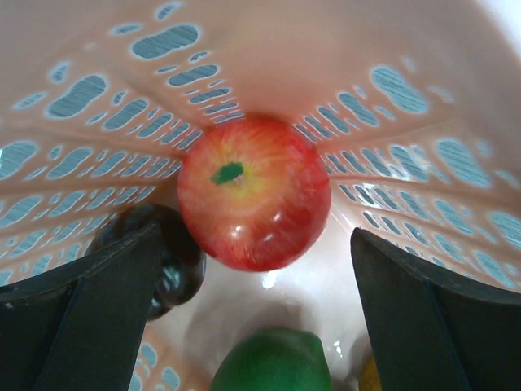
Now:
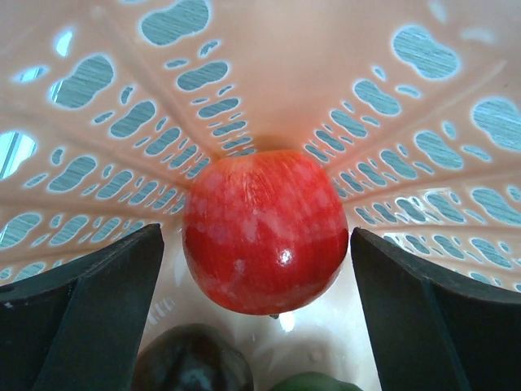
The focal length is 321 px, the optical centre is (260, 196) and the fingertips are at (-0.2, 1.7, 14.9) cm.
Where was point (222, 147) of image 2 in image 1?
[214, 121]
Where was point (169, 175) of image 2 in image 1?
[161, 149]
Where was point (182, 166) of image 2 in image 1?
[174, 140]
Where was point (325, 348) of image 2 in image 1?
[299, 304]
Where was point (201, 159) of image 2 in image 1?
[193, 132]
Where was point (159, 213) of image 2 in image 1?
[151, 179]
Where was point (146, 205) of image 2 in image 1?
[139, 175]
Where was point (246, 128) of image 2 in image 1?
[237, 107]
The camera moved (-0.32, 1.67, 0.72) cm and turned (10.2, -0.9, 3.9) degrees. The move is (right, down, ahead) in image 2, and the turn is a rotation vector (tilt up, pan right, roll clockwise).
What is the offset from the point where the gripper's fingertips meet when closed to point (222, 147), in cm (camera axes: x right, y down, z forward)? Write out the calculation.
Same point in image 1: (214, 121)
Lens distortion: small
With the camera's turn undone = (214, 121) rotated by (-10.2, 0.9, -3.9) degrees = (217, 183)
Disparity in y = 183 − 147 = 36 px
Pixels from centre = 183 − 196 = -13 px
Depth = (focal length × move down − pixels from centre × move ahead) ÷ disparity = (321 × 1.67 − (-13) × 0.72) ÷ 36 = (536.07 − (-9.36)) ÷ 36 = 545.43 ÷ 36 = 15.2 cm
Right of the camera = (x − centre x) × depth ÷ focal length = (222 − 260) × 15.2 ÷ 321 = -1.8 cm
Down from the camera = (y − centre y) × depth ÷ focal length = (147 − 196) × 15.2 ÷ 321 = -2.3 cm
Offset = (right, down, depth) − fingertips = (-1.8, -2.3, 15.2) − (-0.2, 1.7, 14.9) = (-1.6, -4.0, 0.3) cm
Between the fingers? no
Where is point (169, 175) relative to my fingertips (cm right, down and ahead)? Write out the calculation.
Same point in image 1: (161, 149)
Lens distortion: small
With the camera's turn undone = (161, 149) rotated by (-10.2, 0.9, -3.9) degrees = (166, 213)
Disparity in y = 213 − 175 = 38 px
Pixels from centre = 213 − 196 = 17 px
Depth = (focal length × move down − pixels from centre × move ahead) ÷ disparity = (321 × 1.67 − 17 × 0.72) ÷ 38 = (536.07 − 12.24) ÷ 38 = 523.83 ÷ 38 = 13.8 cm
Right of the camera = (x − centre x) × depth ÷ focal length = (169 − 260) × 13.8 ÷ 321 = -3.9 cm
Down from the camera = (y − centre y) × depth ÷ focal length = (175 − 196) × 13.8 ÷ 321 = -0.9 cm
Offset = (right, down, depth) − fingertips = (-3.9, -0.9, 13.8) − (-0.2, 1.7, 14.9) = (-3.7, -2.6, -1.1) cm
Between the fingers? no
